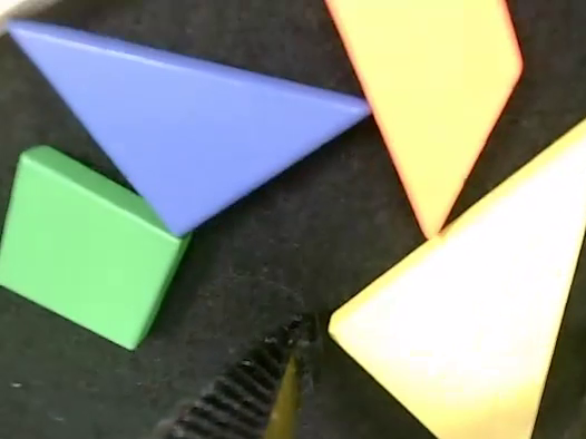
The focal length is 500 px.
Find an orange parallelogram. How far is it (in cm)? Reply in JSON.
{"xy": [429, 78], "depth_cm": 9.2}
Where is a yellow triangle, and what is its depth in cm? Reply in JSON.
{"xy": [479, 323], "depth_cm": 12.2}
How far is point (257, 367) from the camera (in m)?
0.106
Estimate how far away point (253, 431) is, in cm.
9.1
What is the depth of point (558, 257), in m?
0.113
